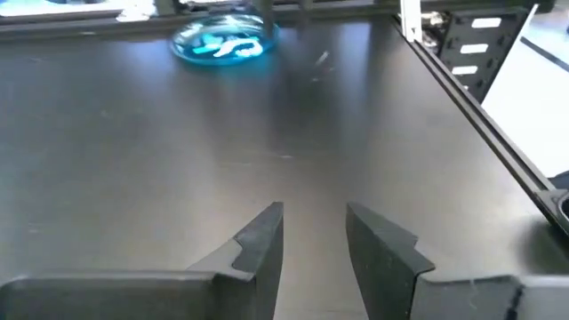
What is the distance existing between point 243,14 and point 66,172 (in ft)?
1.117

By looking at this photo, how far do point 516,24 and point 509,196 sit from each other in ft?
1.503

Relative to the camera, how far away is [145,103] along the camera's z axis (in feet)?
1.056

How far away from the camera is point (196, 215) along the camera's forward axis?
8.43 inches

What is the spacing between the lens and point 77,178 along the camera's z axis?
246 millimetres

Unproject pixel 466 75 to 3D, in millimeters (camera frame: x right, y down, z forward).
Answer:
(355, -174, 564)

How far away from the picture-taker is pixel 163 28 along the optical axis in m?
0.467

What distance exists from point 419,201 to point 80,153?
30.1 centimetres

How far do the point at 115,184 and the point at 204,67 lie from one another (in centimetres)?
19.9

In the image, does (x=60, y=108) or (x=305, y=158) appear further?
(x=60, y=108)

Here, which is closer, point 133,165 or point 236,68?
point 133,165

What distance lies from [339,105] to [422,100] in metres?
0.088

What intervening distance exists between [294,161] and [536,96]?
6.612ft

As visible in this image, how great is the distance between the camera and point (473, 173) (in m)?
0.230

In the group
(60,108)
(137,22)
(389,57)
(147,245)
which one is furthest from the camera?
(137,22)

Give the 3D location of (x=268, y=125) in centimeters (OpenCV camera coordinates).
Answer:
(-1.8, -3.6, 28.4)

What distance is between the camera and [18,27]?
475mm

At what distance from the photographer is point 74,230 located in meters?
0.210

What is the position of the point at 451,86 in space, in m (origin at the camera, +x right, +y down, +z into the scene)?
(0.184, -0.085, 0.319)

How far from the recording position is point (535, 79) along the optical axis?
174.5 cm

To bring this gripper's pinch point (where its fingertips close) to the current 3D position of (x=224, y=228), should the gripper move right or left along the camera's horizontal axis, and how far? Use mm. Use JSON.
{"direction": "left", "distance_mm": 55}

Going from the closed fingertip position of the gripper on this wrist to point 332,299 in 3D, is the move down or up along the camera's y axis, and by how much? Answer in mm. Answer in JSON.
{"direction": "down", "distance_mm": 61}

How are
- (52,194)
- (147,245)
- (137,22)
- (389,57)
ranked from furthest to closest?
(137,22)
(389,57)
(52,194)
(147,245)

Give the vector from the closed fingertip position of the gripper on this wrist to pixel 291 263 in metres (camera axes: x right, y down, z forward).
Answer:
(-0.007, 0.046, 0.076)

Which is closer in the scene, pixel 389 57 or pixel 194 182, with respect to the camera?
pixel 194 182

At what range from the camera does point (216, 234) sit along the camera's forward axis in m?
0.202

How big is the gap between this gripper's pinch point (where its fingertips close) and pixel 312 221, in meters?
0.100
